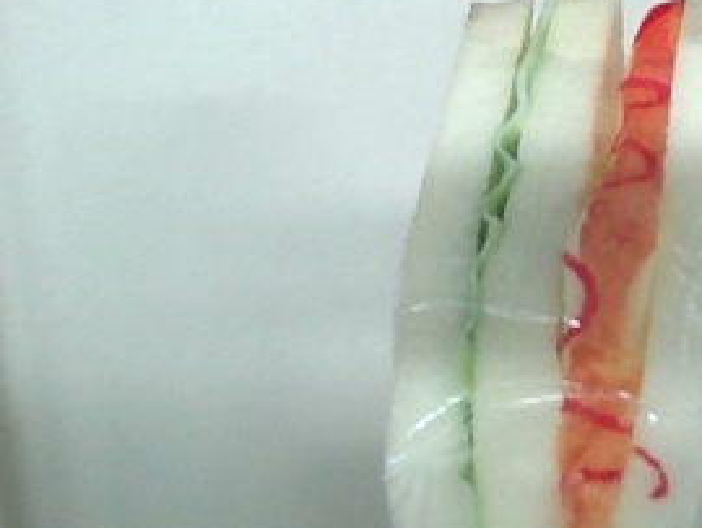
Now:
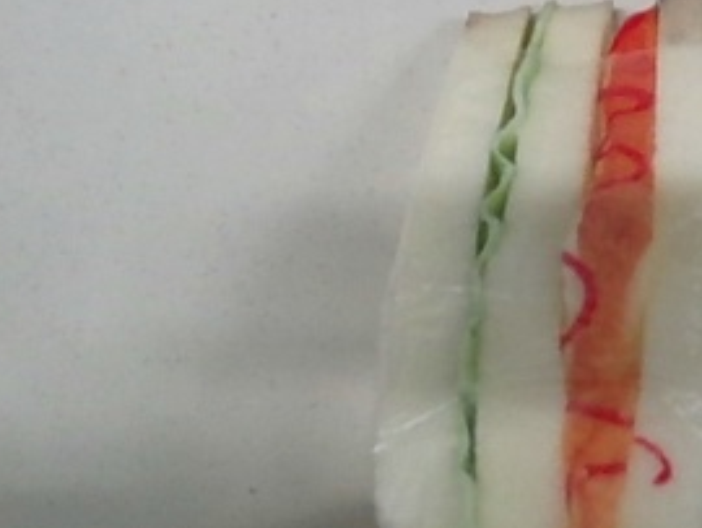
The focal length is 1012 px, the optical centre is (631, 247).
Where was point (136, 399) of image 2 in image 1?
[267, 276]
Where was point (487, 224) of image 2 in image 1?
moved
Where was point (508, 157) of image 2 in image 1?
moved
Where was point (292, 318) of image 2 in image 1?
[375, 212]
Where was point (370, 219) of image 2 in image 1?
[427, 140]
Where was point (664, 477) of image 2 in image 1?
moved
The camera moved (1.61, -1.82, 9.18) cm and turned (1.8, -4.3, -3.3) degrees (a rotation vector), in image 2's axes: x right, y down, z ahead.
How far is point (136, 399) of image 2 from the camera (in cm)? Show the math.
In image 1: (267, 276)
Lens distortion: small
Corrected for the turn = (267, 276) rotated by (-1.8, 4.3, 3.3) degrees = (348, 288)
Disparity in x = 348 - 136 = 212 px
Pixels from centre = 348 - 631 = -283 px
Depth = (focal length × move right - pixels from centre × move ahead) / disparity = (1012 × 1.61 - (-283) × 9.18) / 212 = (1629.32 - (-2597.94)) / 212 = 4227.26 / 212 = 19.9 cm
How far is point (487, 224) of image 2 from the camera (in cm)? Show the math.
In image 1: it moved, so can't triangulate
Depth ≈ 14.1 cm
